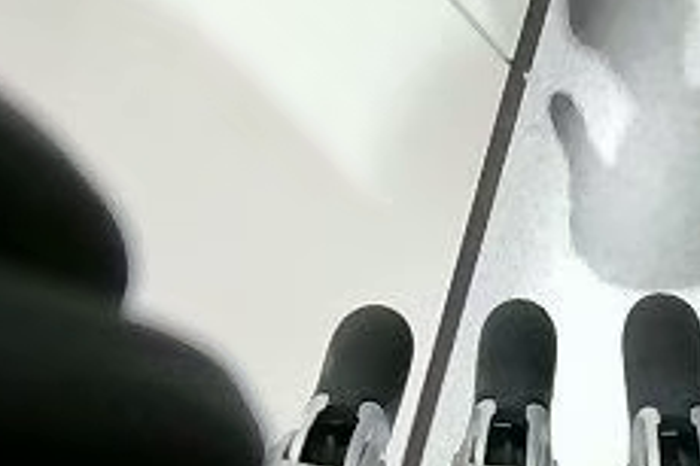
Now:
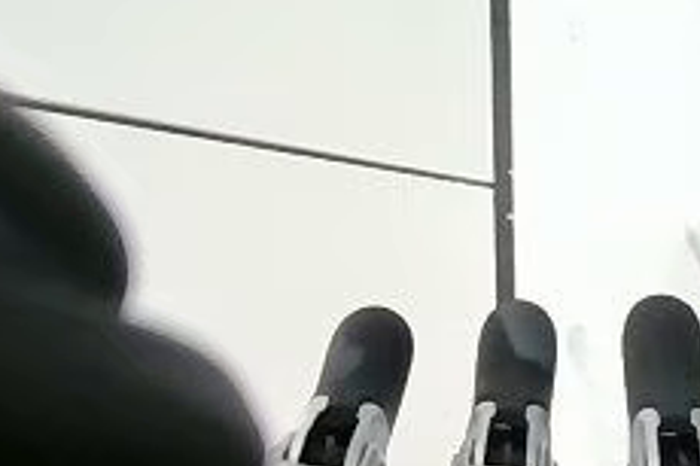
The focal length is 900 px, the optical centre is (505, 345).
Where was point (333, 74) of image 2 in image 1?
out of view
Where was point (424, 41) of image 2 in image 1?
out of view
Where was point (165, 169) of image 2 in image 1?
out of view
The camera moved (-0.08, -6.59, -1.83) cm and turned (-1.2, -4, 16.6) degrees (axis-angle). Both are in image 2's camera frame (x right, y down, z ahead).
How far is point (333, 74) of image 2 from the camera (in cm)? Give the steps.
Same point in image 1: out of view, so can't triangulate
Depth by eye: about 34.4 cm
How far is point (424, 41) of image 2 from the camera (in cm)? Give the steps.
Same point in image 1: out of view, so can't triangulate
Depth by eye: about 41.1 cm
